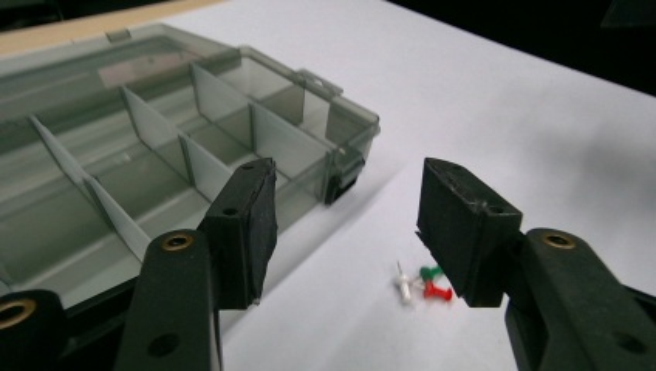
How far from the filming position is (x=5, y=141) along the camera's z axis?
0.176 metres

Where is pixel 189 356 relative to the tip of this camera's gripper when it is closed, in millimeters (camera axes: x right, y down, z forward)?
(-24, 29, -60)

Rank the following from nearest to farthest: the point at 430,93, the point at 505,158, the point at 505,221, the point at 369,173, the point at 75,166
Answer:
the point at 505,221, the point at 75,166, the point at 369,173, the point at 505,158, the point at 430,93

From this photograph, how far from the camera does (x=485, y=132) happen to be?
0.959ft

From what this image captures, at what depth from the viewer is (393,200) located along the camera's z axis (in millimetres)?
223

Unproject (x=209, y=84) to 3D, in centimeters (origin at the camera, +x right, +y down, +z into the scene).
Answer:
(-8.1, -7.0, 23.0)

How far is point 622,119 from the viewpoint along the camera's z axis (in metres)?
0.342

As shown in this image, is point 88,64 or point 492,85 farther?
point 492,85

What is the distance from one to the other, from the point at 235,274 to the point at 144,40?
33.0cm

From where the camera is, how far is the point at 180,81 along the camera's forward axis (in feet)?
0.769

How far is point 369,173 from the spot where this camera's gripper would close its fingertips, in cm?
13.2

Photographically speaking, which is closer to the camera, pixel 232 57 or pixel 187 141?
pixel 187 141

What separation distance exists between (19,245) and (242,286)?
129 millimetres

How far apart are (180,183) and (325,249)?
0.094 meters

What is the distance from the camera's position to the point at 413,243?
200 mm

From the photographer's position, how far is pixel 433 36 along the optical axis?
1.417ft

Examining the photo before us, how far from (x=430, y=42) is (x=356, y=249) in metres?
0.331

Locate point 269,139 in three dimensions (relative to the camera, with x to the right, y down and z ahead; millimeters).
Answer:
(-37, -29, 216)

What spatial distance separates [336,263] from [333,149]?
6.3 centimetres

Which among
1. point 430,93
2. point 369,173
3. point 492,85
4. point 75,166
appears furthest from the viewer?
point 492,85

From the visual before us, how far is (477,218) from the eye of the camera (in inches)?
2.64

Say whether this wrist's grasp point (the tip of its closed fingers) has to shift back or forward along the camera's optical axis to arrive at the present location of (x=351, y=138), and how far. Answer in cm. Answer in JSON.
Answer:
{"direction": "forward", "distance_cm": 8.6}

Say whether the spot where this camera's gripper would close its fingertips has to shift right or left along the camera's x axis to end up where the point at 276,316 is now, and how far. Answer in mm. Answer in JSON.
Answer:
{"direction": "left", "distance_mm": 30}

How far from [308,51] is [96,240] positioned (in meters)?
0.270

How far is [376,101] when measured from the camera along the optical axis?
30.5 cm

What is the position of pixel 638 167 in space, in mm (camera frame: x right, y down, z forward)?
(265, -15, 285)

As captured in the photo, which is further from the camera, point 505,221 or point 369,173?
point 369,173
